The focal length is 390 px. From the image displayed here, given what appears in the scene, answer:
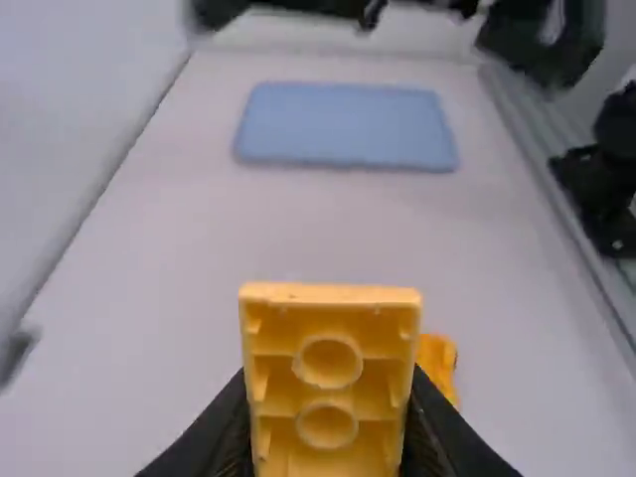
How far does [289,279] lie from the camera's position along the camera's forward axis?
0.472 metres

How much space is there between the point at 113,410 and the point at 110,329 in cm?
9.1

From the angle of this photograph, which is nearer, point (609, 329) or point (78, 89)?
point (609, 329)

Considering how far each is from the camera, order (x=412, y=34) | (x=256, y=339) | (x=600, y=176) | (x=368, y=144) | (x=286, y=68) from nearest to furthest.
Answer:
1. (x=256, y=339)
2. (x=600, y=176)
3. (x=368, y=144)
4. (x=286, y=68)
5. (x=412, y=34)

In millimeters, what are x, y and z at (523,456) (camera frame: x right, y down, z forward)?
(181, 198, 354)

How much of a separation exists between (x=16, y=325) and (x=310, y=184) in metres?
0.399

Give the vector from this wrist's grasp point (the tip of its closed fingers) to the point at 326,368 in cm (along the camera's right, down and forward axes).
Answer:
(-0.1, -1.0, -2.0)

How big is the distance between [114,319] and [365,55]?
770 mm

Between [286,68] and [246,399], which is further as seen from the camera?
[286,68]

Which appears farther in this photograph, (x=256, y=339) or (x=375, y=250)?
(x=375, y=250)

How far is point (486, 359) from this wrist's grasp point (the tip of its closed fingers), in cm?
37.6

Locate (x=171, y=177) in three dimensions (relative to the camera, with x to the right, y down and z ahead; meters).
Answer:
(-0.235, -0.098, 0.585)

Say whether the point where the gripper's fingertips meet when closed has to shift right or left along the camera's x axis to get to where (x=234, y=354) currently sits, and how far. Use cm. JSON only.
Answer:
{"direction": "left", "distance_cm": 9.7}

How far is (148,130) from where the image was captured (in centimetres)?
66.1

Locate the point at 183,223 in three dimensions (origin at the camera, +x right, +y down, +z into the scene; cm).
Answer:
(-19.4, -2.6, 52.5)

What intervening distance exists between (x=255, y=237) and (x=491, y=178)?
38.5cm

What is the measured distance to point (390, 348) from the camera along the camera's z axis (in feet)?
0.239

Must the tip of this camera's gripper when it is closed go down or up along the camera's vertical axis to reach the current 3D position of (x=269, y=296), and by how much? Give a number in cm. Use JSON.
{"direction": "up", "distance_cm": 2.5}

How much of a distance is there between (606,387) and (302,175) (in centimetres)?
46.2

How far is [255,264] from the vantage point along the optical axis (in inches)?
19.03

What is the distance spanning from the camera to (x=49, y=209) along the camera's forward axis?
1.586 ft

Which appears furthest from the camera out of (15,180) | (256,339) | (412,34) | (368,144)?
(412,34)

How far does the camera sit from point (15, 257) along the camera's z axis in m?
0.437

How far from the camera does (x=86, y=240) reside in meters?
0.498

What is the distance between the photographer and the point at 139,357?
0.399 meters

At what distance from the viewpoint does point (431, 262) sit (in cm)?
50.0
